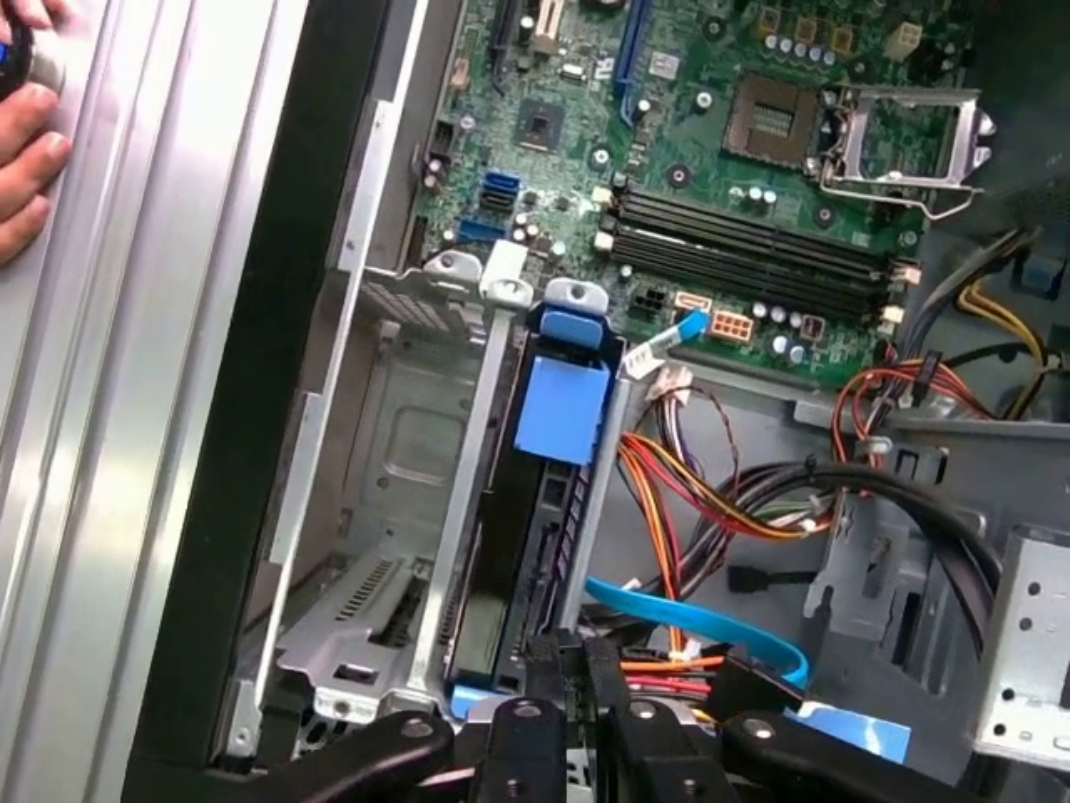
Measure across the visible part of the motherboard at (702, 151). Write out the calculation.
Physical size ≈ 23.4 cm
Endpoints: (443, 95), (918, 199)
Size in the image = sqrt((918 - 443)^2 + (199 - 95)^2) = 486 px
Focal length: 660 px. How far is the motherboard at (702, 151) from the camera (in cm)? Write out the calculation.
Distance = focal length * physical size / size in the image = 660 * 23.4 / 486 = 31.8 cm
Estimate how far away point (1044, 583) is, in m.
0.18
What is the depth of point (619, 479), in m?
0.33
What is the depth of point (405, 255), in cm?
31.6
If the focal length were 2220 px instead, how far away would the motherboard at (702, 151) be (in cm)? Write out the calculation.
Distance = focal length * physical size / size in the image = 2220 * 23.4 / 486 = 106.9 cm
